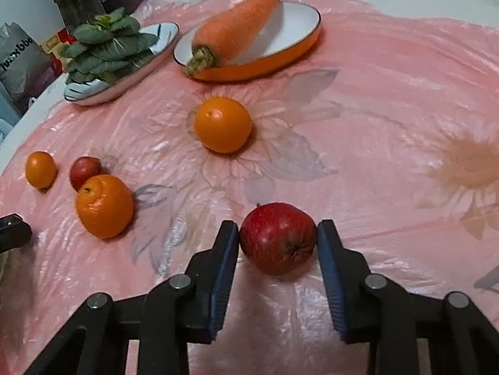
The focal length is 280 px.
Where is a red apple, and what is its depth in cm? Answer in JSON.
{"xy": [278, 237], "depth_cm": 11.0}
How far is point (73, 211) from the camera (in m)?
0.184
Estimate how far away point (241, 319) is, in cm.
11.8
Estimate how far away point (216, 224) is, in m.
0.158
